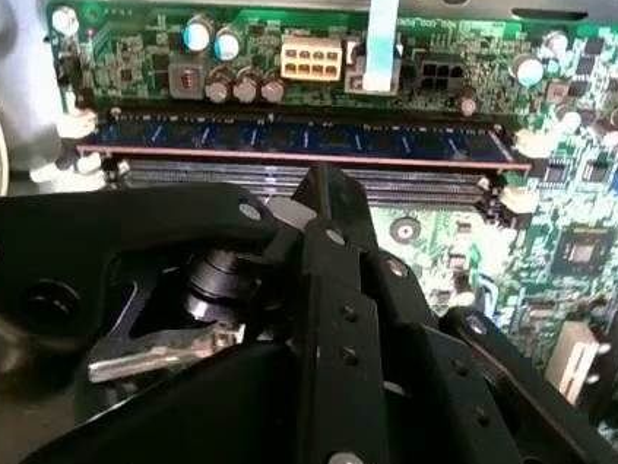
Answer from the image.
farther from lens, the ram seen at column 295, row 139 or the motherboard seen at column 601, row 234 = motherboard
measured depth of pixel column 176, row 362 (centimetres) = 9.2
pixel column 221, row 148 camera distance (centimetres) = 17.4
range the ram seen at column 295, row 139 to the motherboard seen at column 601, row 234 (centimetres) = 13.1
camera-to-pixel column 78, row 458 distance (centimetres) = 5.8
